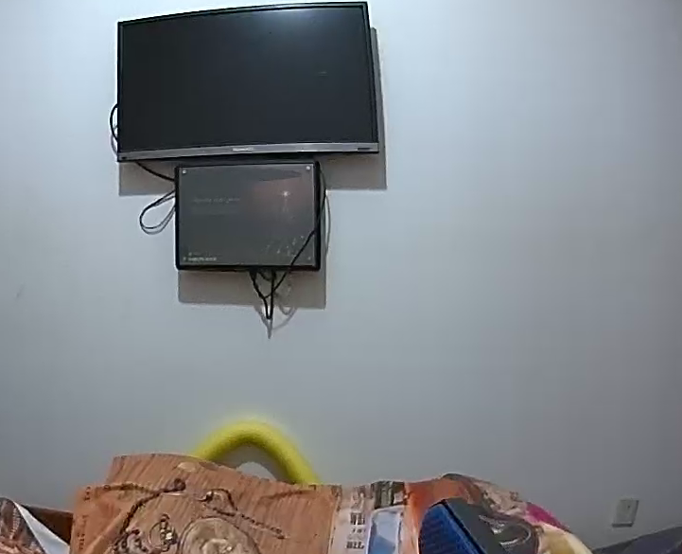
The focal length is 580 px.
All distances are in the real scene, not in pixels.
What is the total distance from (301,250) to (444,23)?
813mm

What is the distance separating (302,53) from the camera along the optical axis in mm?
1549

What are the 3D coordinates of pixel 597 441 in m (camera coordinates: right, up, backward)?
(0.817, -0.462, -1.631)

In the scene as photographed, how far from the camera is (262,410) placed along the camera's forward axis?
163.2 centimetres

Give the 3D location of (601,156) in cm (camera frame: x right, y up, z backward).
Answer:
(80.2, 36.6, -161.8)

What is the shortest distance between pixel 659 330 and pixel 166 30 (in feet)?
5.606

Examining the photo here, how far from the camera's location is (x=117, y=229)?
5.339 feet

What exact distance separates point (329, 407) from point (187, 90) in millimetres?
976

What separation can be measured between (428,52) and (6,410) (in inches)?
68.14

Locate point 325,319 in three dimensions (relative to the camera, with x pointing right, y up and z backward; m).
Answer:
(-0.042, -0.117, -1.627)

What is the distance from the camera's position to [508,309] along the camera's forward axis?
1.624m

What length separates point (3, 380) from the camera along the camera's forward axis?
162.7 centimetres

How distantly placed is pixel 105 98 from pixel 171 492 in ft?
4.200

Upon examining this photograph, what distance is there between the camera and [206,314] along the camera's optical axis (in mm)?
1629

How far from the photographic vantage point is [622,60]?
5.298 feet

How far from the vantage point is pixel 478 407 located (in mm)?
1631

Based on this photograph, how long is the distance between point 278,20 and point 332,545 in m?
1.344

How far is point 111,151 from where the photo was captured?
1.623 metres
